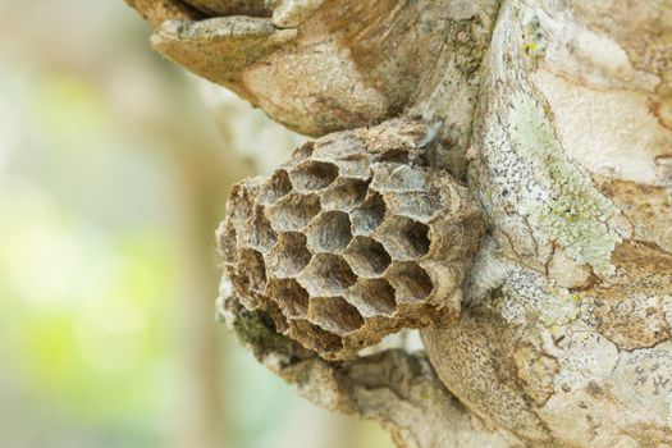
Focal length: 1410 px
Relative to the camera, the wasp nest seen at <351, 241> sits at a depth of 13.6 cm.
The camera is separated from the hexagonal cell seen at <327, 275> by 13.9 cm.
From the viewpoint of this photo, pixel <282, 193> is 14.2 cm away.
Measured from the camera, pixel <597, 283> is 13.4 cm away.
Pixel <574, 272> lies at roughly 13.4 cm from the camera.
